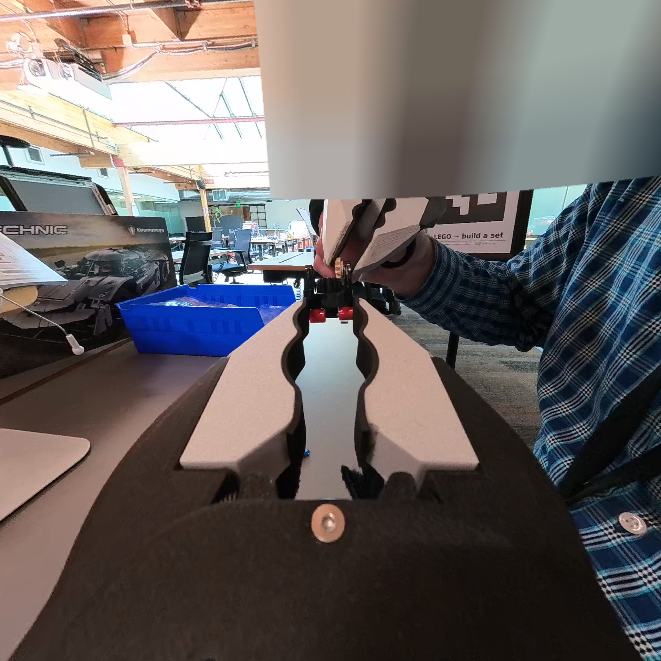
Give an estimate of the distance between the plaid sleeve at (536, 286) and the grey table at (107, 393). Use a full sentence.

A straight line from the plaid sleeve at (536, 286) to the grey table at (107, 393) would be 0.606 m long.

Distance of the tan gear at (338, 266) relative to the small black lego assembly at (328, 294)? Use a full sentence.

The estimated distance from the tan gear at (338, 266) to the small black lego assembly at (328, 294) is 0.015 m.

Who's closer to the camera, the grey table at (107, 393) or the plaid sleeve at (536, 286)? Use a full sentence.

Between the grey table at (107, 393) and the plaid sleeve at (536, 286), the one closer to the camera is the plaid sleeve.

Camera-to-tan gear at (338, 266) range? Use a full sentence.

The range from the camera to the tan gear at (338, 266) is 0.145 m.

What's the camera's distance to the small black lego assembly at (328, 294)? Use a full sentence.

The small black lego assembly at (328, 294) appears at a camera distance of 0.146 m.

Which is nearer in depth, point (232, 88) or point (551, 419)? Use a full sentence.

Comparing how far point (232, 88) and point (551, 419) are from the camera, the nearer is point (551, 419).

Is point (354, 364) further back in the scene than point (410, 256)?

Yes.

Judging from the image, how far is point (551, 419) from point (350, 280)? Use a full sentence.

As the crow flies, point (551, 419) to point (350, 280) is 0.217 m.

